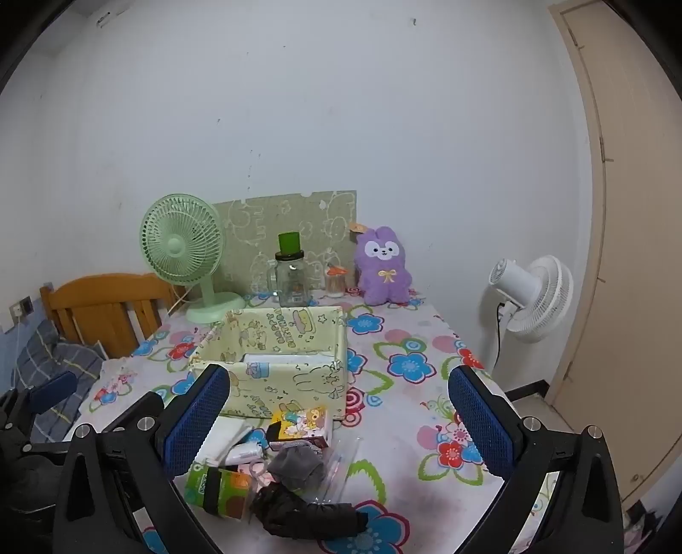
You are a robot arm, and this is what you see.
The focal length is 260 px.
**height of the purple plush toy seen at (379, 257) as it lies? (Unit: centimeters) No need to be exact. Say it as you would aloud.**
fifteen centimetres

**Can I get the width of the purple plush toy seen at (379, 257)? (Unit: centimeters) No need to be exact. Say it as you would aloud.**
twelve centimetres

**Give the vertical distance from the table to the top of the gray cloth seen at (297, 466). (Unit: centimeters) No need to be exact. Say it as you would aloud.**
five centimetres

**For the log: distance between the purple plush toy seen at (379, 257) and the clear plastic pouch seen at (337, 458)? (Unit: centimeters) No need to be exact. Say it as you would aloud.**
fifty centimetres

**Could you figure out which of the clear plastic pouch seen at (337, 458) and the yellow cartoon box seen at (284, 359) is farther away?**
the yellow cartoon box

